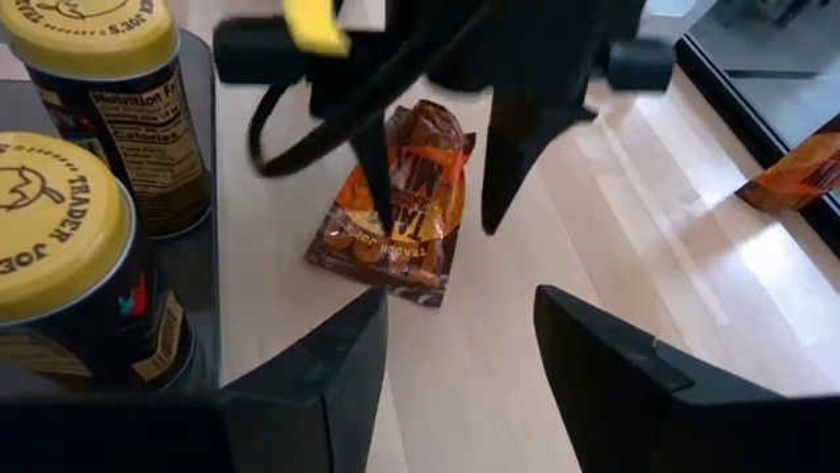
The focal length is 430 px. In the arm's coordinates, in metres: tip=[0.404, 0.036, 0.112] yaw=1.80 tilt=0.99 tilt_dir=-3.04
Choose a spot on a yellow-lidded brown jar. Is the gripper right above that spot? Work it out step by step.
Yellow-lidded brown jar: at (95, 46)
Spot straight below the gripper: (392, 413)
Gap right in the image ≈ -0.117 m
Gap up in the image ≈ 0.080 m
Image right, in the arm's axes = (cos(yaw), sin(yaw)) = (cos(1.80), sin(1.80)) = (-0.227, 0.974)
Image up, in the arm's axes = (-sin(yaw), cos(yaw)) = (-0.974, -0.227)
Move = gap right · image right + gap up · image up = -0.117 · (-0.227, 0.974) + 0.080 · (-0.974, -0.227) = (-0.051, -0.132) m
New position = tip + move = (0.404, 0.036) + (-0.051, -0.132) = (0.353, -0.096) m
Distance to move = √((-0.051)² + (-0.132)²) = 0.142 m
Lined up (within 0.02 m)? 0.142 ≥ 0.02, so no
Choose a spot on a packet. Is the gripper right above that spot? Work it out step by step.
Packet: at (403, 262)
Spot straight below the gripper: (392, 413)
Gap right in the image ≈ 0.003 m
Gap up in the image ≈ 0.083 m
Image right, in the arm's axes = (cos(yaw), sin(yaw)) = (cos(1.80), sin(1.80)) = (-0.227, 0.974)
Image up, in the arm's axes = (-sin(yaw), cos(yaw)) = (-0.974, -0.227)
Move = gap right · image right + gap up · image up = 0.003 · (-0.227, 0.974) + 0.083 · (-0.974, -0.227) = (-0.082, -0.016) m
New position = tip + move = (0.404, 0.036) + (-0.082, -0.016) = (0.322, 0.020) m
Distance to move = √((-0.082)² + (-0.016)²) = 0.084 m
Lined up (within 0.02 m)? 0.084 ≥ 0.02, so no
